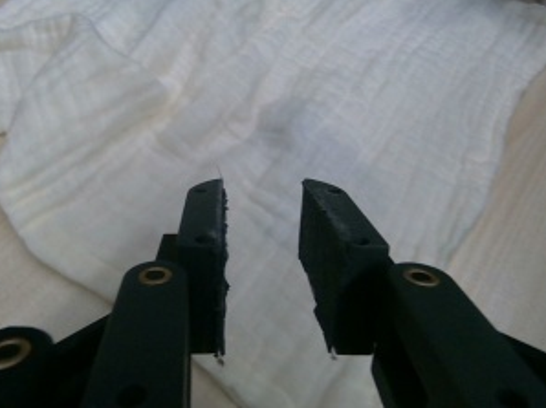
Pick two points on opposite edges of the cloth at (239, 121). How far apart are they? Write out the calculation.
Real span: about 25.8 cm
Edges: (12, 0), (462, 241)
Apparent span = sqrt((462 - 12)^2 + (241 - 0)^2) = 510 px
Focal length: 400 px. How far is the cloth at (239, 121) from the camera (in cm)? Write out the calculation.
Depth = focal length * real span / apparent span = 400 * 25.8 / 510 = 20.2 cm
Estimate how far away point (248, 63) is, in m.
0.212
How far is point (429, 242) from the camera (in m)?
0.173
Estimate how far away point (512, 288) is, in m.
0.167
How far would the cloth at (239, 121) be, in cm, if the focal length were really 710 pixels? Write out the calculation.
Depth = focal length * real span / apparent span = 710 * 25.8 / 510 = 35.9 cm
